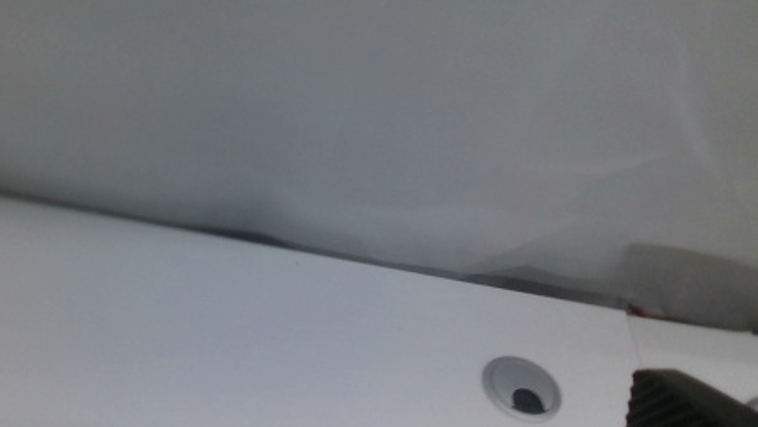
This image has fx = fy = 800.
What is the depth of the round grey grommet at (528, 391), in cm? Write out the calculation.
Physical size: about 5.6 cm
Edges: (484, 370), (557, 406)
Size in pixels = sqrt((557 - 484)^2 + (406 - 370)^2) = 81 px
Depth = focal length * physical size / size in pixels = 800 * 5.6 / 81 = 55.3 cm
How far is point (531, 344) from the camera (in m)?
0.617
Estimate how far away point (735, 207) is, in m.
0.651
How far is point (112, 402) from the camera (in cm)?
52.9
